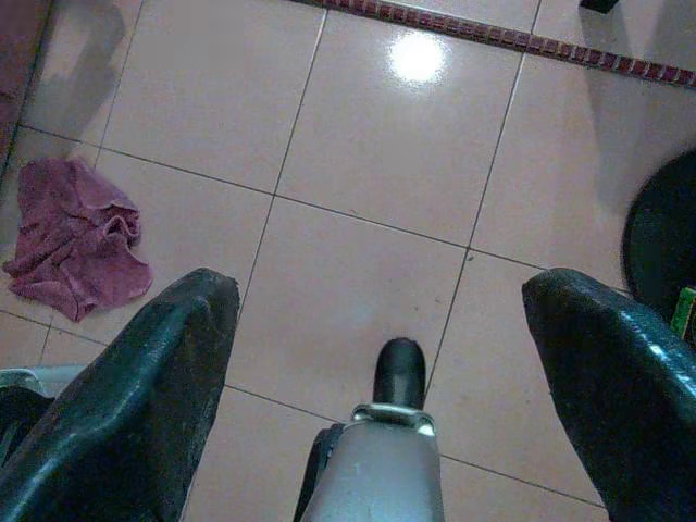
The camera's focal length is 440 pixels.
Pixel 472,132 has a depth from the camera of 25.5 in.
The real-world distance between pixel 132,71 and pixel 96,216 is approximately 9.6 in.
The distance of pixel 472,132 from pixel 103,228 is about 23.6 in.
